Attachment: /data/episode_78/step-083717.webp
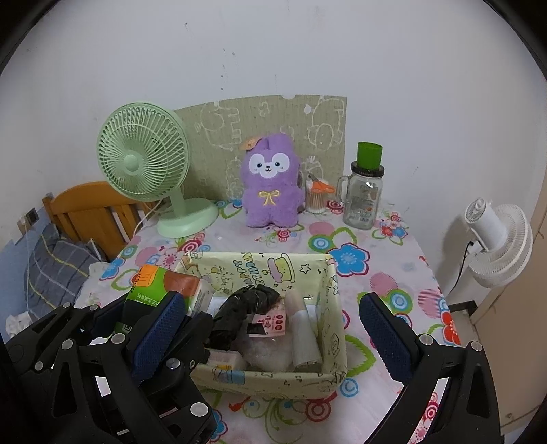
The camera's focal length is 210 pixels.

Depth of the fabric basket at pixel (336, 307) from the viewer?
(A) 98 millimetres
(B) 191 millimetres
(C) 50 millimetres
(B) 191 millimetres
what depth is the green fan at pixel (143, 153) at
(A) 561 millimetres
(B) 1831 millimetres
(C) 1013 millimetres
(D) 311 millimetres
(D) 311 millimetres
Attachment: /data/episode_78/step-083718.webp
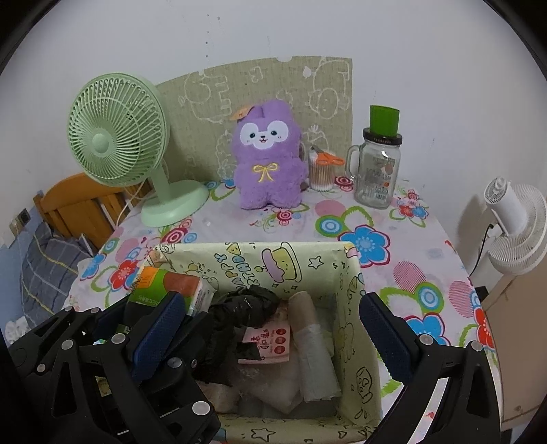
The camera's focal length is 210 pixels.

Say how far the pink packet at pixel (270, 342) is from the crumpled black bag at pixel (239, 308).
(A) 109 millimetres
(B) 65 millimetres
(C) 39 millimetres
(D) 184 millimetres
(C) 39 millimetres
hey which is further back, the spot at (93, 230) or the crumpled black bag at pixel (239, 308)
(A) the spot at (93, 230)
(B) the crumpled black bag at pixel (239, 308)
(A) the spot at (93, 230)
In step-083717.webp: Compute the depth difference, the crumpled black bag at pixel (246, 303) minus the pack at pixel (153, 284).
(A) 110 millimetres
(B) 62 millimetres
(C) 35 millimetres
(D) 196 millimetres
(A) 110 millimetres
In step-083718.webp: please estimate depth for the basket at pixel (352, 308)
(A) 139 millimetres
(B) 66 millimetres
(A) 139 millimetres
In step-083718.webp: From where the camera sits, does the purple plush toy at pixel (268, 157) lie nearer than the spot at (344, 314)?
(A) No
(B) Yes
(A) No
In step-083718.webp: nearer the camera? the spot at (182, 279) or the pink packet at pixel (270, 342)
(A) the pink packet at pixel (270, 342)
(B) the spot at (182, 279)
(B) the spot at (182, 279)
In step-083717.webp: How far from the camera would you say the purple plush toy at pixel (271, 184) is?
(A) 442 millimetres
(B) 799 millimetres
(A) 442 millimetres
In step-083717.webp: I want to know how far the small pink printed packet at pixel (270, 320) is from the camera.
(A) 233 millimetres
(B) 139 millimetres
(A) 233 millimetres
